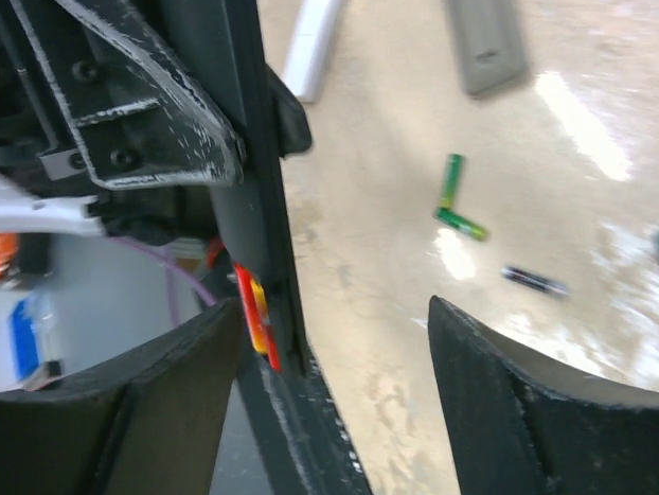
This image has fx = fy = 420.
[INFO] the point at (395, 396) z distance from camera (cm): 35.2
[INFO] depth at the point at (328, 244) (cm): 40.7
[INFO] distance from camera to the point at (153, 359) (cm): 8.9
[INFO] distance between the point at (388, 325) and the point at (547, 22) (cm): 26.5
